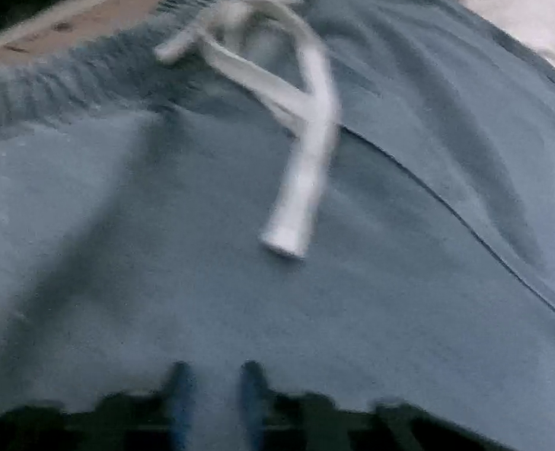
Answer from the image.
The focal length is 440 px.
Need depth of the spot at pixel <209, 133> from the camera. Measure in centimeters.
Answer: 19.4 centimeters
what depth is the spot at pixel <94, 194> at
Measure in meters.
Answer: 0.138 meters
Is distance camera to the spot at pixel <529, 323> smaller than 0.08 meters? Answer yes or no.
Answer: no
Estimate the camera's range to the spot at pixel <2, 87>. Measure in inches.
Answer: 5.3 inches
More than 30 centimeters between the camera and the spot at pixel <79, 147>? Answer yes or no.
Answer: no
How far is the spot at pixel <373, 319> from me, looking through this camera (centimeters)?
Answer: 17.3 centimeters
